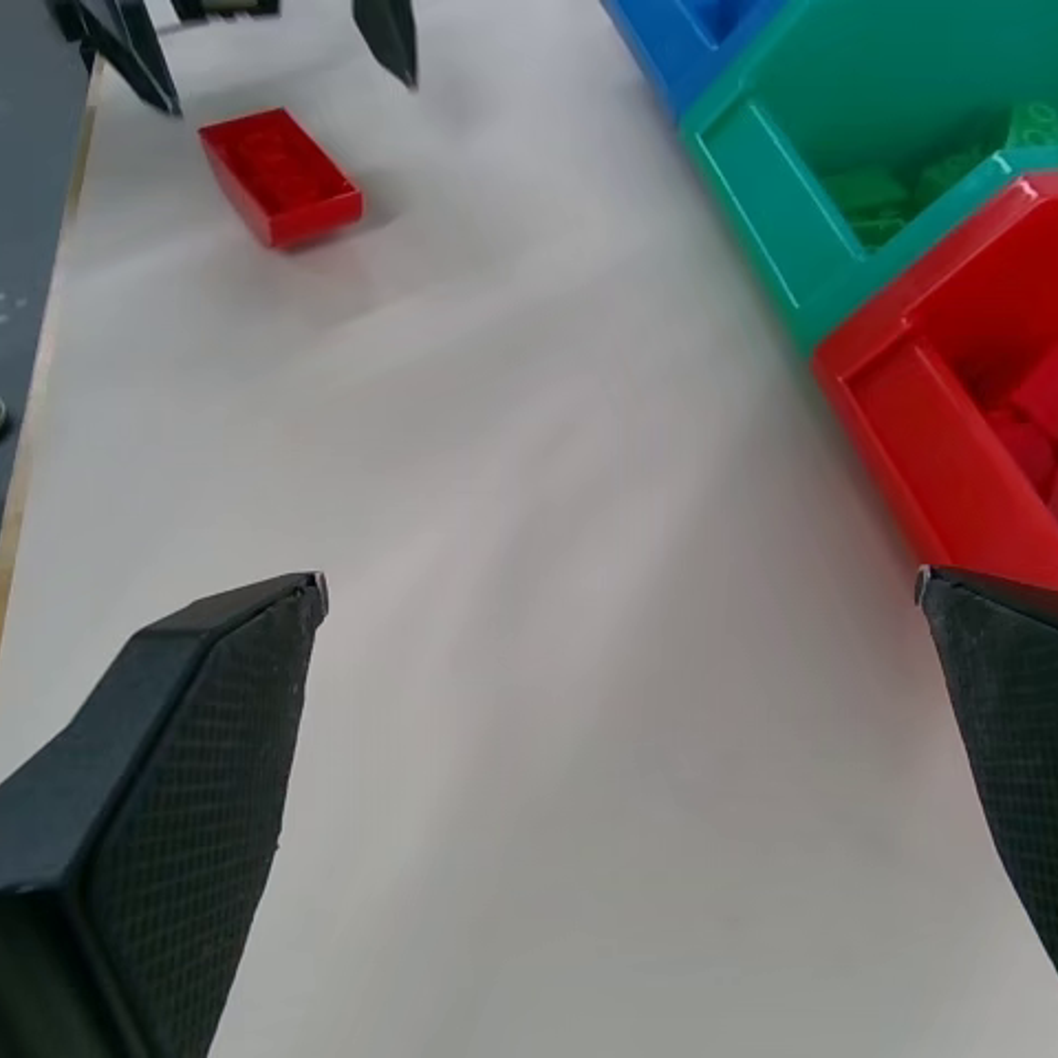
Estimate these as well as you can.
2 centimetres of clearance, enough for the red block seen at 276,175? No
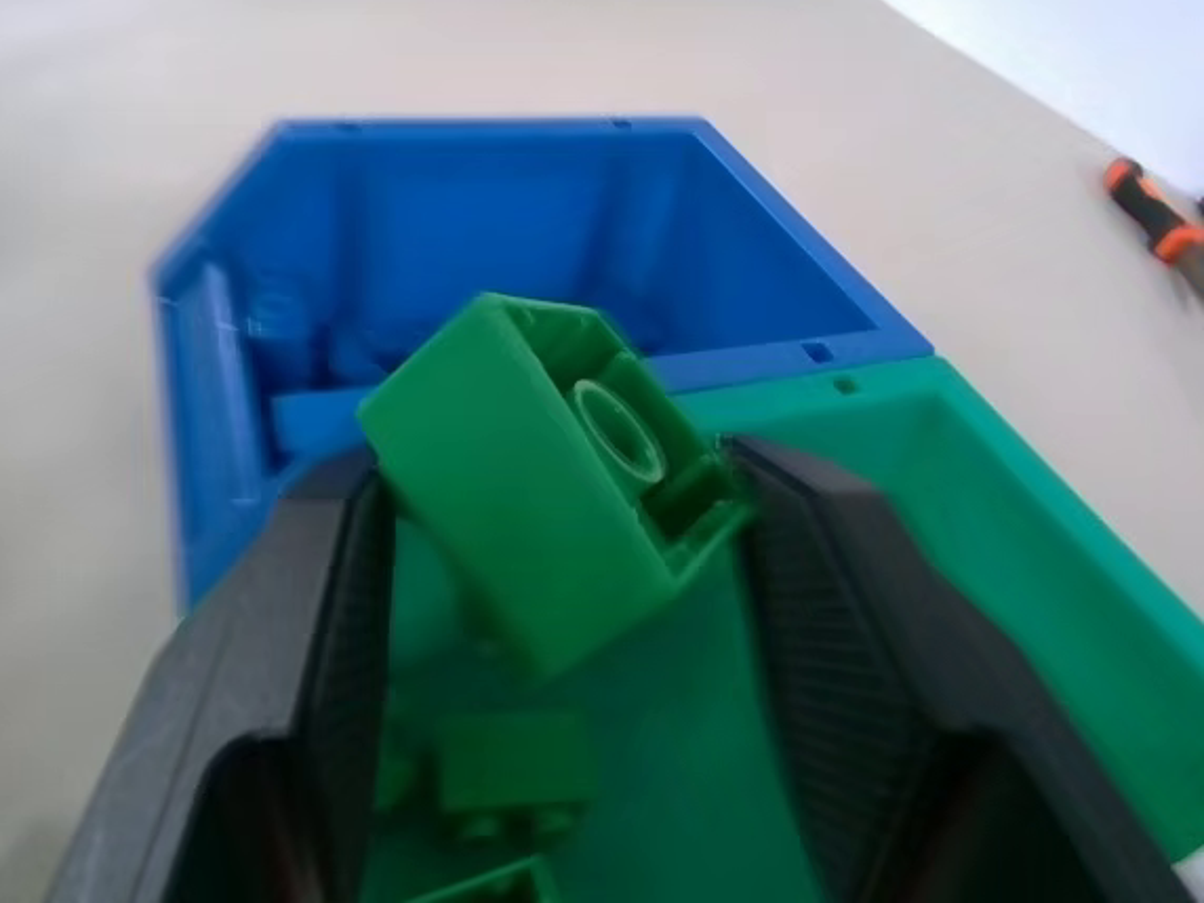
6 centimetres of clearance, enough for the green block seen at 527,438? Yes
